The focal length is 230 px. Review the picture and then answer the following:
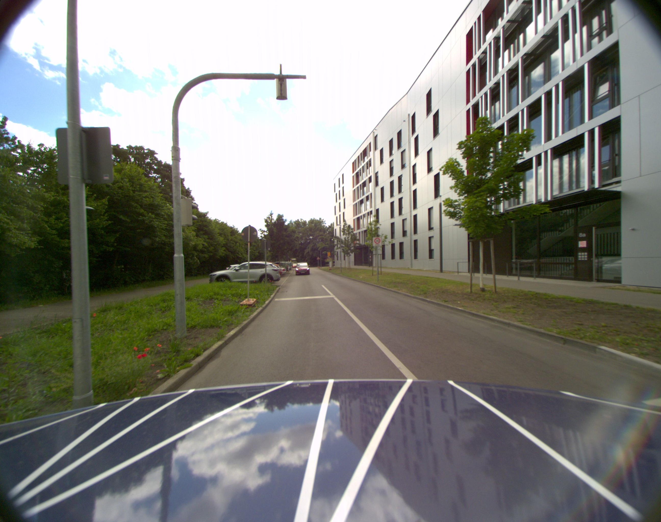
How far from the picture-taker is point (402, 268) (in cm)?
2705

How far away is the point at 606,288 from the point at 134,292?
21.9 meters

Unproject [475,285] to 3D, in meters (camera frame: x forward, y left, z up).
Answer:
(10.80, -6.70, -1.03)

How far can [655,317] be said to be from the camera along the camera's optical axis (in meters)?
4.92

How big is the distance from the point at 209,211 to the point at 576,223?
3045 cm

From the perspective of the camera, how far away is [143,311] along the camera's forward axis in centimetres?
690

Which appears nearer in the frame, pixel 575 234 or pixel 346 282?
pixel 575 234

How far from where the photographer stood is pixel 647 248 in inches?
309

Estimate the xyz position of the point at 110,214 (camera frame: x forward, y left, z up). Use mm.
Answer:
(12436, 11883, 2602)

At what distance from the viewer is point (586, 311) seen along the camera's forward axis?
5742 millimetres

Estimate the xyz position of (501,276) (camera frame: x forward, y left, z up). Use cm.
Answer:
(1428, -1045, -77)

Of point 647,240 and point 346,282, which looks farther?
point 346,282

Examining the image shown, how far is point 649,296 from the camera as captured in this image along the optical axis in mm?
6953

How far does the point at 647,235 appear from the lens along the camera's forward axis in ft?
25.7

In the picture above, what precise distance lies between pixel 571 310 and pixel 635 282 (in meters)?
5.24

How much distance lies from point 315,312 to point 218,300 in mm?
4546

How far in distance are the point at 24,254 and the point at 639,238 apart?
874 inches

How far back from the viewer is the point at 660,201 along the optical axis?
753 cm

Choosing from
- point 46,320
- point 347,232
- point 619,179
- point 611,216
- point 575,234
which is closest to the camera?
point 46,320

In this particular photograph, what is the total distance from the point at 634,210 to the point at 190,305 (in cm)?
1603

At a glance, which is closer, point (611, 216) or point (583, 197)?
point (583, 197)

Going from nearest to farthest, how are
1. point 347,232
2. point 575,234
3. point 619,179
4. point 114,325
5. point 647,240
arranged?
point 114,325
point 647,240
point 619,179
point 575,234
point 347,232

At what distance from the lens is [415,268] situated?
2605cm
